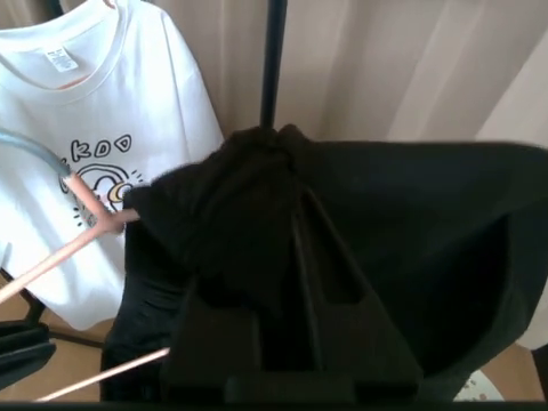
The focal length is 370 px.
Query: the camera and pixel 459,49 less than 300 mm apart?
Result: Nope.
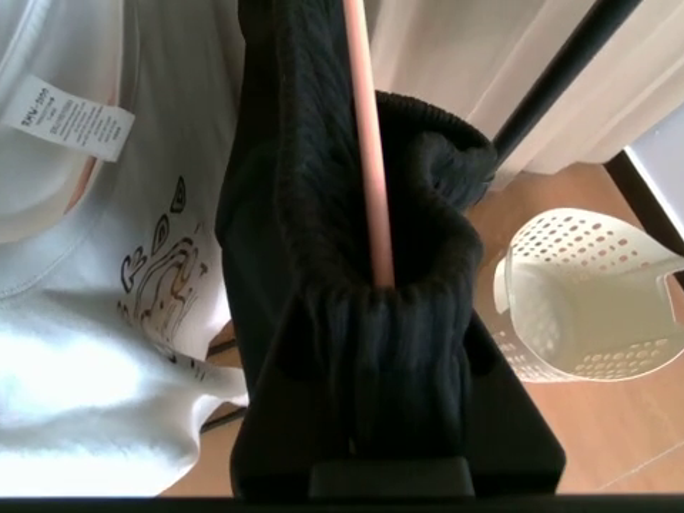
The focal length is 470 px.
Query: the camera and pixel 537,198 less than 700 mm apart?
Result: Nope.
